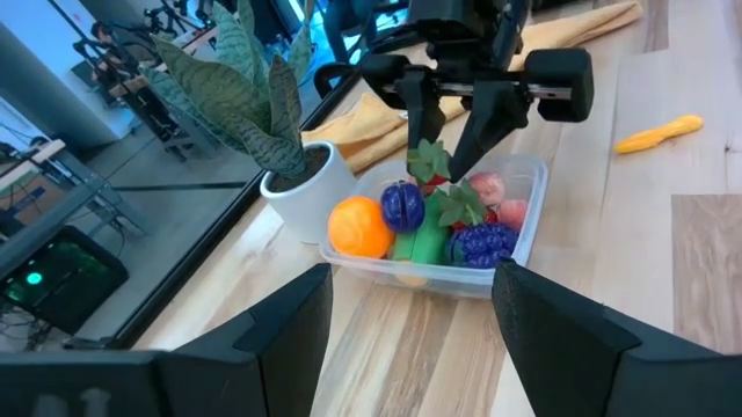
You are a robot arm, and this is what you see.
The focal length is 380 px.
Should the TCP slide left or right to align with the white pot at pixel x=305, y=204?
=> Left!
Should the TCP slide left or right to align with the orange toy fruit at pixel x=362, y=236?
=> Left!
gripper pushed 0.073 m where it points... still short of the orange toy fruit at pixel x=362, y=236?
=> Yep.
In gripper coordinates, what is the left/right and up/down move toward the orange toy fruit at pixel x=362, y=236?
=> Go 2.1 cm left and 6.4 cm down.
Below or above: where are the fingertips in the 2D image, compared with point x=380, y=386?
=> The fingertips appear above point x=380, y=386 in the 2D image.
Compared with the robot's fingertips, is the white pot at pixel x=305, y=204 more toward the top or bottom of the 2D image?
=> The white pot at pixel x=305, y=204 is nearer the top of the 2D image than the robot's fingertips.
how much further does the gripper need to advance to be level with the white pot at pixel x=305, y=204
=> The white pot at pixel x=305, y=204 is 26.5 cm ahead.
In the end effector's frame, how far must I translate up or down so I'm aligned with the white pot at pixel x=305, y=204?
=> You'd move 6.7 cm down.
